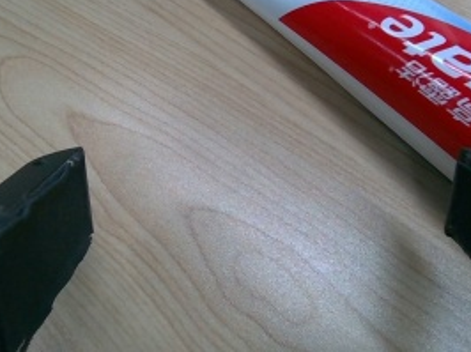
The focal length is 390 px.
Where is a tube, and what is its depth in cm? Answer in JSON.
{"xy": [443, 78], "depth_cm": 10.2}
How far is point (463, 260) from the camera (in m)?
0.108
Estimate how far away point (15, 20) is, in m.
0.163
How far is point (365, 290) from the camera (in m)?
0.105
